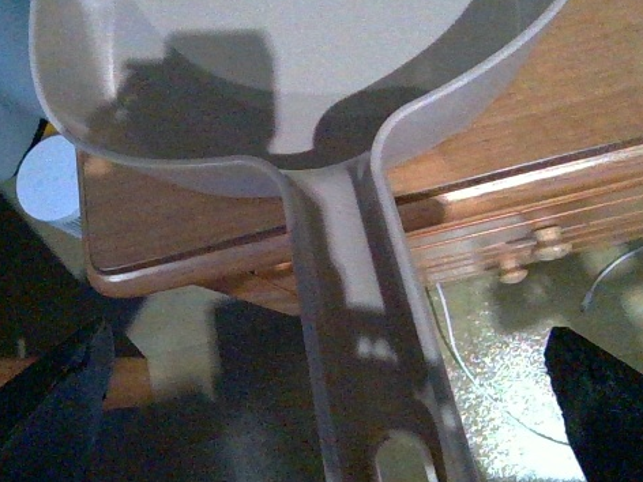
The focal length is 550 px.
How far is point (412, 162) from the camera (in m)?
0.223
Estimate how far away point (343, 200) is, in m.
0.164
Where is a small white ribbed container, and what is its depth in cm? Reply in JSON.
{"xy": [49, 207], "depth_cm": 64.3}
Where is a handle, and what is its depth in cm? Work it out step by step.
Pixel: (379, 376)
Endpoints: (311, 375), (437, 348)
Size in the image = √((437 - 311)² + (375 - 348)²) = 129 px
True size ≈ 3.0 cm
Depth = focal length × true size / size in the image = 550 × 3.0 / 129 = 12.8 cm
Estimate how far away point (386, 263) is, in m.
0.145
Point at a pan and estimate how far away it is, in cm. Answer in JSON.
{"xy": [290, 49], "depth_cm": 24.7}
